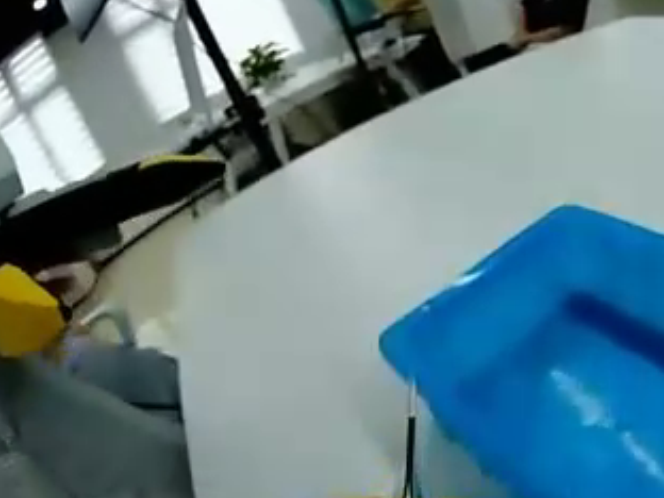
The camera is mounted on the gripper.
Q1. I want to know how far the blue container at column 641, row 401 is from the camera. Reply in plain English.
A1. The range from the camera to the blue container at column 641, row 401 is 147 mm.

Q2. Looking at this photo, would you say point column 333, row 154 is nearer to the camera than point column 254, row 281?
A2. No.

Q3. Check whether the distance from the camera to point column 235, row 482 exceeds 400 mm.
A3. No.

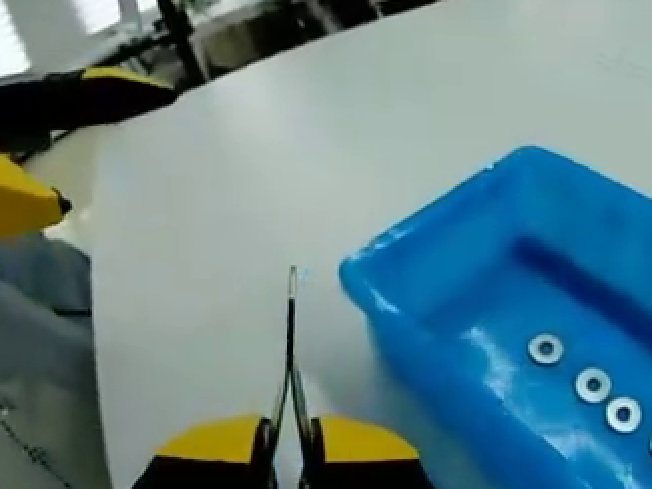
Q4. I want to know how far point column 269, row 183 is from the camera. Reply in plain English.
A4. The range from the camera to point column 269, row 183 is 333 mm.

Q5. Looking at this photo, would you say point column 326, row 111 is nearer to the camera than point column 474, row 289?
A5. No.

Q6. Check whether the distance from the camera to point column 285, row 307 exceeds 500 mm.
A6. No.

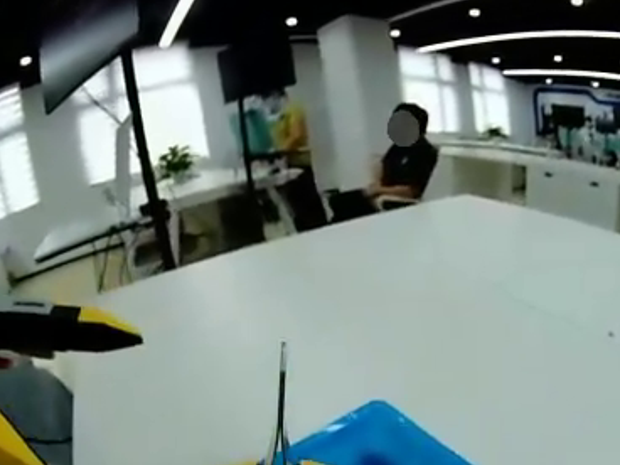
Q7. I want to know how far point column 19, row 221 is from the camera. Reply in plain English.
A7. The range from the camera to point column 19, row 221 is 3060 mm.

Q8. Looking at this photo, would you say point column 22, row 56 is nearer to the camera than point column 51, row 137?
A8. Yes.

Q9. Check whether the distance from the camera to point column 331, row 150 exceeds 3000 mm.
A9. Yes.

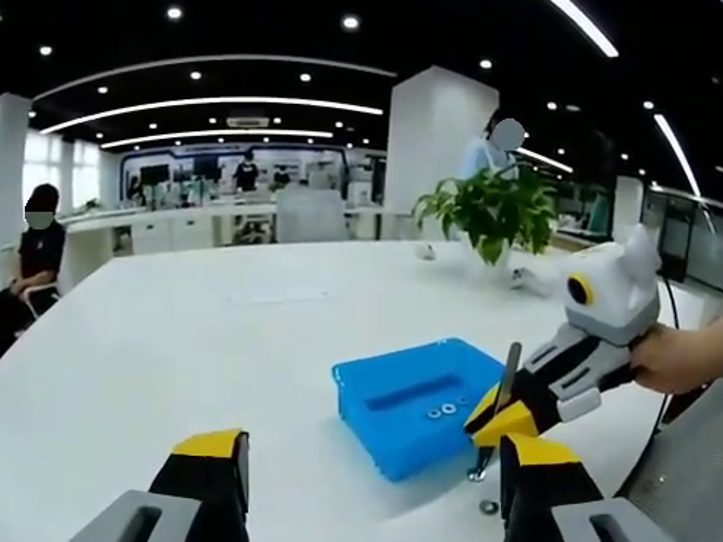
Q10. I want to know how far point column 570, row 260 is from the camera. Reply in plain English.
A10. The range from the camera to point column 570, row 260 is 191 mm.

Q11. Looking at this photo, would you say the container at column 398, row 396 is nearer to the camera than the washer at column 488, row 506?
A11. No.

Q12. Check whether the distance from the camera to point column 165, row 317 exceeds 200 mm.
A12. Yes.

